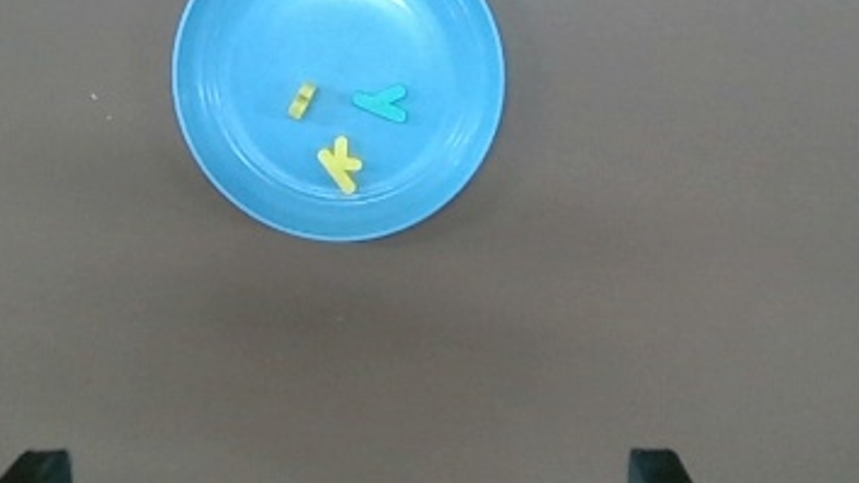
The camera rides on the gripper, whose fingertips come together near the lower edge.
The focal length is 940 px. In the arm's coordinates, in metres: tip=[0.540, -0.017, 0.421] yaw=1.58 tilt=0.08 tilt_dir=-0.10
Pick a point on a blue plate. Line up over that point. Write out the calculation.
Blue plate: at (338, 1)
Going straight down, the gripper lands at: (402, 100)
Gap right in the picture ≈ -0.037 m
Gap up in the picture ≈ 0.060 m
Picture right, in the arm's axes = (cos(yaw), sin(yaw)) = (cos(1.58), sin(1.58)) = (-0.009, 1.000)
Picture up, in the arm's axes = (-sin(yaw), cos(yaw)) = (-1.000, -0.009)
Move = gap right × picture right + gap up × picture up = -0.037 × (-0.009, 1.000) + 0.060 × (-1.000, -0.009) = (-0.060, -0.038) m
Goal = tip + move = (0.540, -0.017) + (-0.060, -0.038) = (0.480, -0.055) m
Distance to move = √((-0.060)² + (-0.038)²) = 0.071 m
Lined up before moving (within 0.02 m)? 0.071 ≥ 0.02, so no
